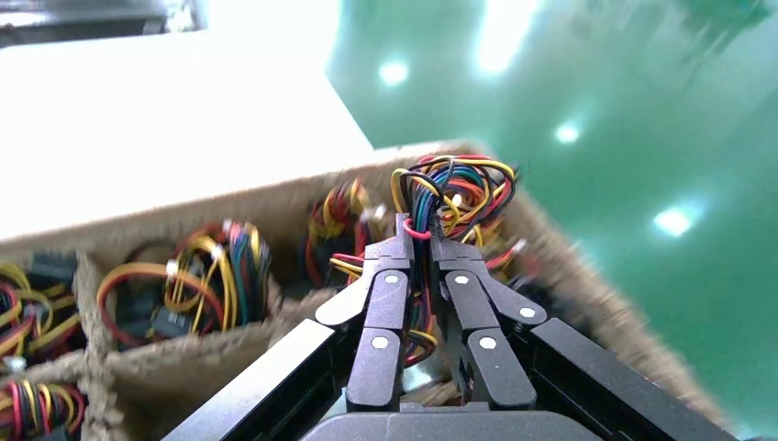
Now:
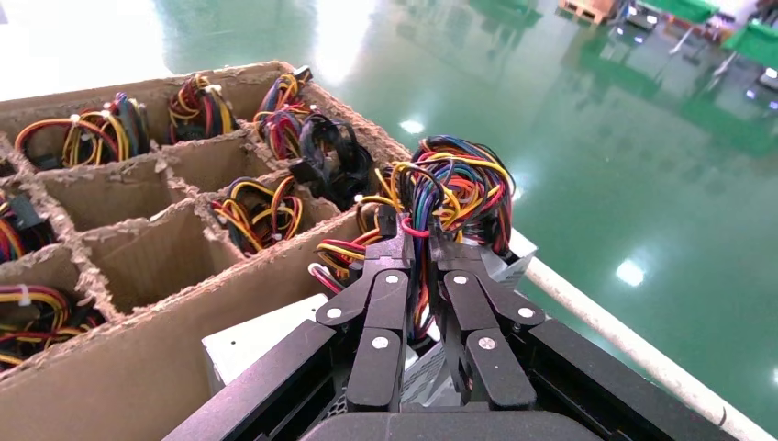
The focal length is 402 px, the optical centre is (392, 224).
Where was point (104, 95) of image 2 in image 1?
[227, 203]
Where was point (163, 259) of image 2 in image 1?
out of view
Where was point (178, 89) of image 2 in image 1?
[325, 194]
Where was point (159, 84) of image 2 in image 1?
[301, 185]
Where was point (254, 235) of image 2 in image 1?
out of view
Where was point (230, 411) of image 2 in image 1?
on the gripper
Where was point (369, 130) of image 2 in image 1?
[610, 306]
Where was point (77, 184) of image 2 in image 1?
[159, 372]
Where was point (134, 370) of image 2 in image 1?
out of view
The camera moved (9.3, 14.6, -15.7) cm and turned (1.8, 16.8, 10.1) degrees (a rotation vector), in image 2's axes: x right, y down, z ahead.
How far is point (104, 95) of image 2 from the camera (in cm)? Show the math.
Same point in image 1: (227, 203)
Lens distortion: small
Corrected for the turn = (227, 203) rotated by (-1.8, -16.8, -10.1) degrees = (66, 260)
Disparity in y = 260 - 95 = 165 px
Pixels from centre = 260 - 224 = 36 px
Depth = (focal length * move down - pixels from centre * move ahead) / disparity = (402 * 14.6 - 36 * (-15.7)) / 165 = (5869.2 - (-565.2)) / 165 = 6434.4 / 165 = 39.0 cm
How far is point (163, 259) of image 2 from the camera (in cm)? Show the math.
Same point in image 1: out of view, so can't triangulate
Estimated depth ~ 33.6 cm
